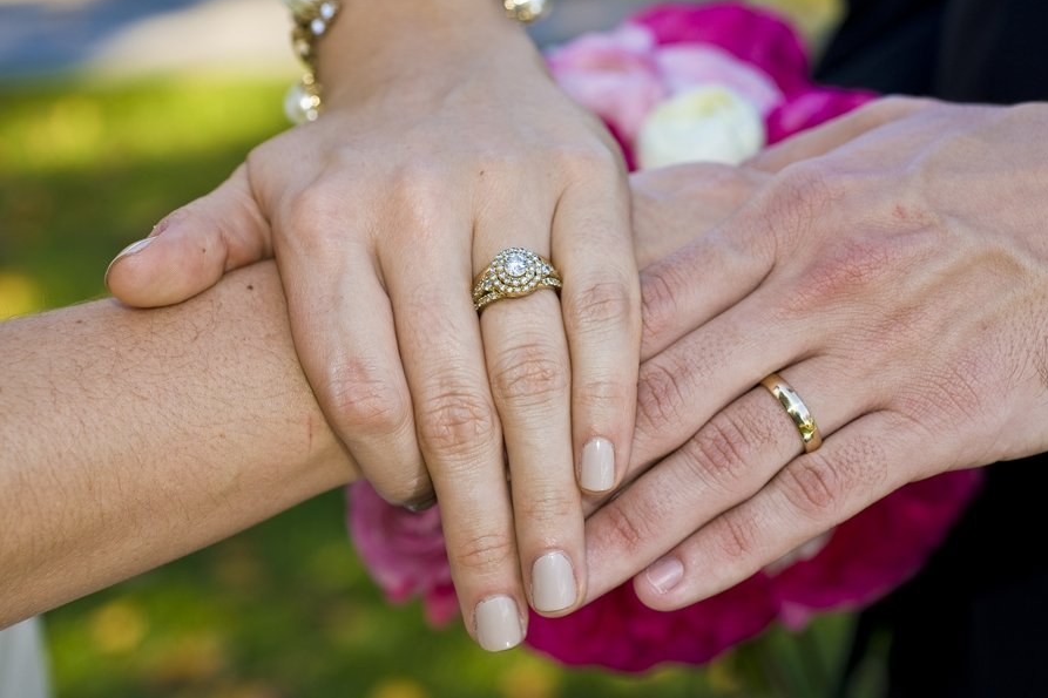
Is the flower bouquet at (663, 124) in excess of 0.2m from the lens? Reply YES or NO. YES
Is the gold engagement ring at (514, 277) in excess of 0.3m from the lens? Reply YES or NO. YES
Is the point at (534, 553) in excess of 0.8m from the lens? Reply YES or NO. NO
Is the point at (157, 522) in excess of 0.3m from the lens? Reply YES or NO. YES
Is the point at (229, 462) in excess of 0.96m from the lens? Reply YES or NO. NO
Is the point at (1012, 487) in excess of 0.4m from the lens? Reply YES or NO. YES
